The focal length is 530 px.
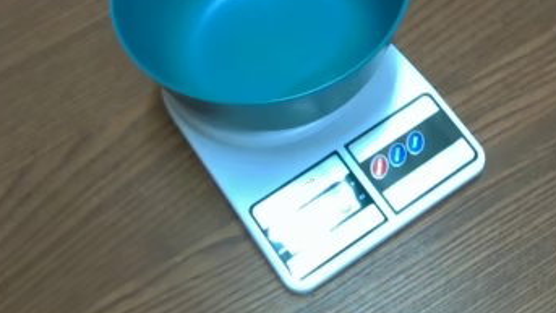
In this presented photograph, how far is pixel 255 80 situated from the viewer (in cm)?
34.8

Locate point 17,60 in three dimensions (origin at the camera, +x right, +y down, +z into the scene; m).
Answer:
(-0.201, -0.073, 0.433)

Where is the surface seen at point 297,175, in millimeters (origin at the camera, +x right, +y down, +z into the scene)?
(13, 13, 331)

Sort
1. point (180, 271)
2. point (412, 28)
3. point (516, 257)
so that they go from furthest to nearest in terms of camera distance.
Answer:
point (412, 28) > point (180, 271) > point (516, 257)

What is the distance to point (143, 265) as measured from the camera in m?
0.342

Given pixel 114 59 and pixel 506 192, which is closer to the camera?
pixel 506 192

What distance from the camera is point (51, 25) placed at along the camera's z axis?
445 mm

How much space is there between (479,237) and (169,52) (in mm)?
226

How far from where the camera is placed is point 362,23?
0.343 meters

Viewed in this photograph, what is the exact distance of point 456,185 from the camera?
322 mm

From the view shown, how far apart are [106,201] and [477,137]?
25.6 cm

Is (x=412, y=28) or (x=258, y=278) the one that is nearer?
(x=258, y=278)

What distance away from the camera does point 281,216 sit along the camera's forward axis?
322 millimetres

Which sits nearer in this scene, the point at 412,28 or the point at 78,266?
the point at 78,266

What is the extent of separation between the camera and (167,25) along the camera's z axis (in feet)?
1.145

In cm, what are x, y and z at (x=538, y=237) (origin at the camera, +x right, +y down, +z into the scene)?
(16.3, 5.0, 31.4)

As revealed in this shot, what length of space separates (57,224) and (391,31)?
0.251 meters

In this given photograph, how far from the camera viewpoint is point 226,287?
32.7 cm

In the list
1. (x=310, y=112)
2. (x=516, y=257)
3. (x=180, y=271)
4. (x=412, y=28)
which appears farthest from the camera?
(x=412, y=28)

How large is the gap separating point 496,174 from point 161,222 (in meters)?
0.224

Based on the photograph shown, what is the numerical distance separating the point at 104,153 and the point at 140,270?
0.092 metres

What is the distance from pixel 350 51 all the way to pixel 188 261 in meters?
0.170

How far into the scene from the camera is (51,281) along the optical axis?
0.346 m
